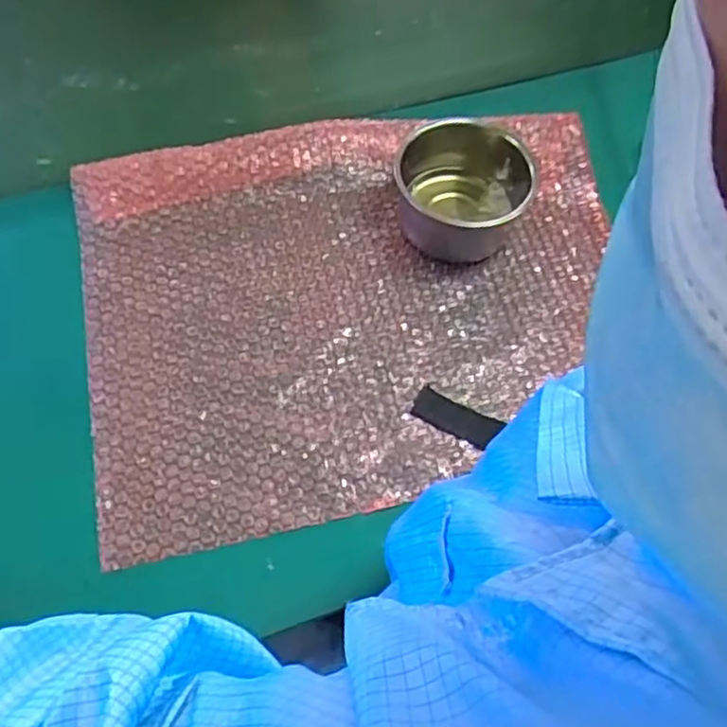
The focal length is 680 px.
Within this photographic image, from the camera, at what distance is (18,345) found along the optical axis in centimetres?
71.0

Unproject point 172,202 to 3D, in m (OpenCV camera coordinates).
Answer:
(-0.181, -0.153, 0.647)

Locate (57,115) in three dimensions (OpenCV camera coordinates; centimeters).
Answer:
(-31.9, -25.8, 71.0)

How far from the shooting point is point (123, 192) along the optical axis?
64.1cm

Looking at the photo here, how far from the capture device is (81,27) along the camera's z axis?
0.886 metres

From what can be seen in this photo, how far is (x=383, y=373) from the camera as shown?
0.574 metres

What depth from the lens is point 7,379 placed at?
709mm

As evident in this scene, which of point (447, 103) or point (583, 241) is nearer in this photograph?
point (583, 241)

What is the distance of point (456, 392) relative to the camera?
574 mm

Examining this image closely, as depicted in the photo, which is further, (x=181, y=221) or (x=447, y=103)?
(x=447, y=103)

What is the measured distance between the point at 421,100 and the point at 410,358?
0.327m

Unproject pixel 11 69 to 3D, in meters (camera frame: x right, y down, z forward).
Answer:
(-0.375, -0.314, 0.726)

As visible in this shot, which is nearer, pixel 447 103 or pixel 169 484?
pixel 169 484

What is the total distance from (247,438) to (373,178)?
28.7 centimetres

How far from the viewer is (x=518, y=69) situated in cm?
77.0

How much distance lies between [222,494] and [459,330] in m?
0.247

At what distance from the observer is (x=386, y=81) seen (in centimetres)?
75.4

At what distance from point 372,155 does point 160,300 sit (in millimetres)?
255

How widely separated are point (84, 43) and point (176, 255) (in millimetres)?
469

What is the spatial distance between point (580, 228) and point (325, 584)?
0.416 m

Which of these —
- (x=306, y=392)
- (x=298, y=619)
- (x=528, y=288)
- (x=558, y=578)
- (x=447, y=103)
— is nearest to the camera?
(x=558, y=578)

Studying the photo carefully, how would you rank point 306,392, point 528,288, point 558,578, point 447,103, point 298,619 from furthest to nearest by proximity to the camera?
point 447,103
point 528,288
point 306,392
point 298,619
point 558,578

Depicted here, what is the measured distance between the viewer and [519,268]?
63.8 cm
